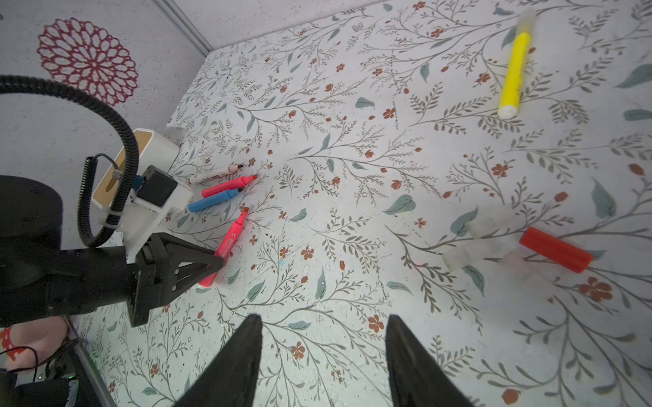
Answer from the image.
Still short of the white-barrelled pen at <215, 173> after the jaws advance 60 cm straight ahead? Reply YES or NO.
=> NO
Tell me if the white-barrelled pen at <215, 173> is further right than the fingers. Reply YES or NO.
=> NO
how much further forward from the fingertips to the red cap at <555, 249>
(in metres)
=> 0.073 m
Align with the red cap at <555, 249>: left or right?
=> Right
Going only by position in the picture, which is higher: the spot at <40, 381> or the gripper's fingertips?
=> The gripper's fingertips
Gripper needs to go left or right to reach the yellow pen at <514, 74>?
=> Right
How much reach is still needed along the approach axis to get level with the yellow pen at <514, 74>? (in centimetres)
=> 20.0 cm
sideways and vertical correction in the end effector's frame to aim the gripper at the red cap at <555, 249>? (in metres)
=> 0.176 m right, 0.022 m down
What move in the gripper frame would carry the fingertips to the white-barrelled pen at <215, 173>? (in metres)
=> 0.190 m left, 0.059 m down, 0.322 m forward
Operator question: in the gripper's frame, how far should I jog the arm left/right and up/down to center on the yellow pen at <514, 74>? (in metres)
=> 0.201 m right, 0.089 m up
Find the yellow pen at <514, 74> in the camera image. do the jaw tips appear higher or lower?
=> Lower
